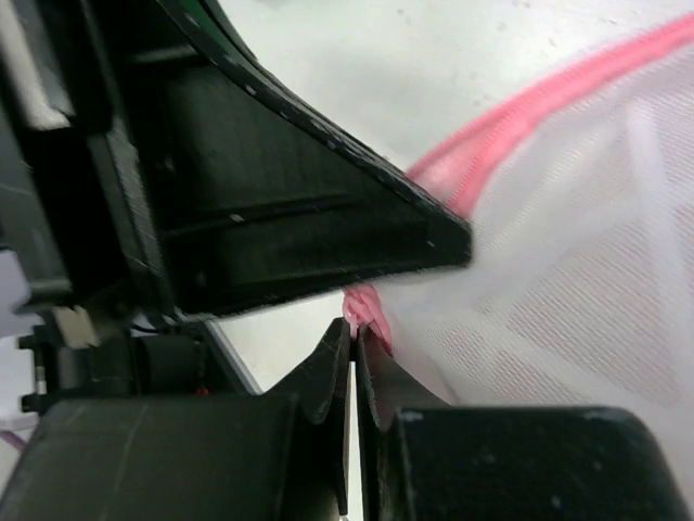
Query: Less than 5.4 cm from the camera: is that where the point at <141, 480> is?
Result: Yep.
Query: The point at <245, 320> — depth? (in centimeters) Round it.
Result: 40 cm.
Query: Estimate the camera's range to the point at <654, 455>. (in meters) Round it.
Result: 0.03 m.
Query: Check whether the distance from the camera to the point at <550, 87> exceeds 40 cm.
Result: Nope.
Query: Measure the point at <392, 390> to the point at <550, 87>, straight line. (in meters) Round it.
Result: 0.21 m.
